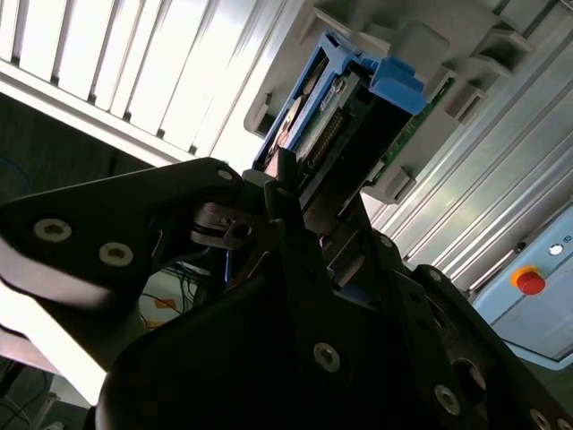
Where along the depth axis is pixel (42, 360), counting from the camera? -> Close to 3.2 in.
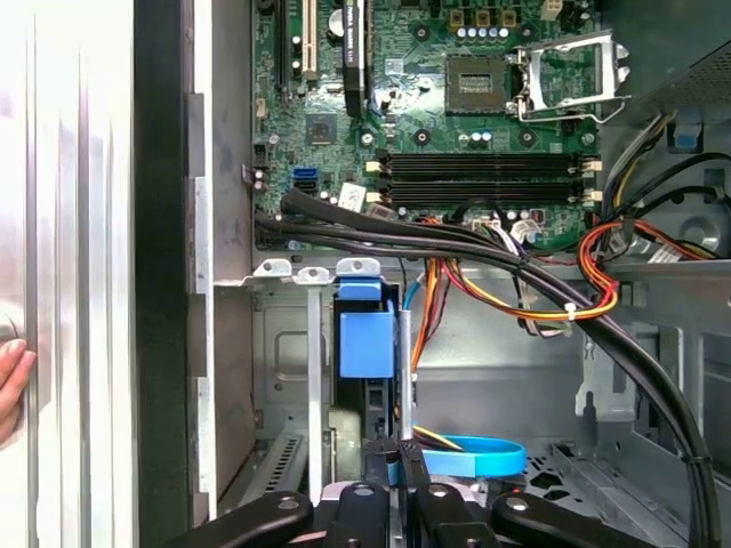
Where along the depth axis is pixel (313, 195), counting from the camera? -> Close to 12.5 in.
